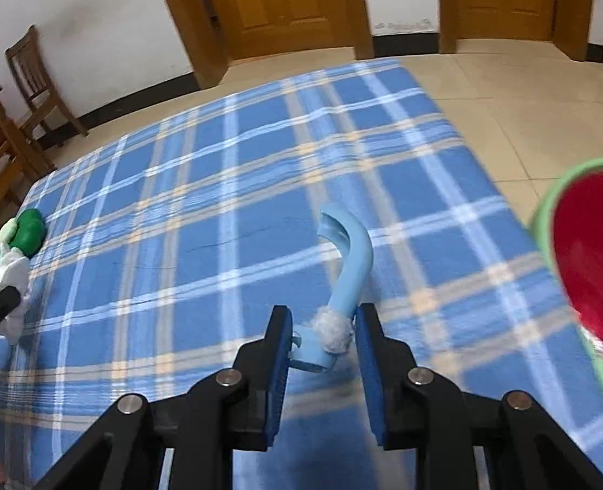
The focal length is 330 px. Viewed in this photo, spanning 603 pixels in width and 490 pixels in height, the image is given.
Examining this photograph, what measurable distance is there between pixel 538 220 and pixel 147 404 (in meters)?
0.252

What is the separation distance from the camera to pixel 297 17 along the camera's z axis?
5.104 feet

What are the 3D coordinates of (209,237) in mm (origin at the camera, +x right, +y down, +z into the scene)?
(-66, -5, 231)

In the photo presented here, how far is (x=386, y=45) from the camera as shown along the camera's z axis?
143.6cm

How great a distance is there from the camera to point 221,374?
8.1 centimetres

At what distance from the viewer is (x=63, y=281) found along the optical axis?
0.247m

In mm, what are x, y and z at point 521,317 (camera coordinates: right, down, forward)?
(113, 39, 142)

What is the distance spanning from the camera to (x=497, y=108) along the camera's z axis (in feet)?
3.546

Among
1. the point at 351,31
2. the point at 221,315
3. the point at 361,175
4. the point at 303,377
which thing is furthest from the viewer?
the point at 351,31

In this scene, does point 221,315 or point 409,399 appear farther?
point 221,315

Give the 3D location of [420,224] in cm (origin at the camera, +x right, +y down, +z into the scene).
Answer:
(7.2, -1.2, 19.3)

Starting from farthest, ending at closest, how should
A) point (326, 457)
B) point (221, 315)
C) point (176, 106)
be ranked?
point (176, 106) → point (221, 315) → point (326, 457)

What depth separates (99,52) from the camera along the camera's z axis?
1.478 m

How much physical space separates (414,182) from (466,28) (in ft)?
6.271

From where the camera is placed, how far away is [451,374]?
13.8cm

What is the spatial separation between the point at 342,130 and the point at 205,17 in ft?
6.028

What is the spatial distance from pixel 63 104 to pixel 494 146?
243.2 centimetres

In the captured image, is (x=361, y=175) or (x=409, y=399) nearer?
(x=409, y=399)

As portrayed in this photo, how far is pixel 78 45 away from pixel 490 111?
7.370ft

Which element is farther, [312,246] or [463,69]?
[463,69]

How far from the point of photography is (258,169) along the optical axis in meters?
0.262

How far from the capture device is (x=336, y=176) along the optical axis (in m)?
0.234

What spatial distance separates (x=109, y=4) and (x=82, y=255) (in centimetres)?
185.0
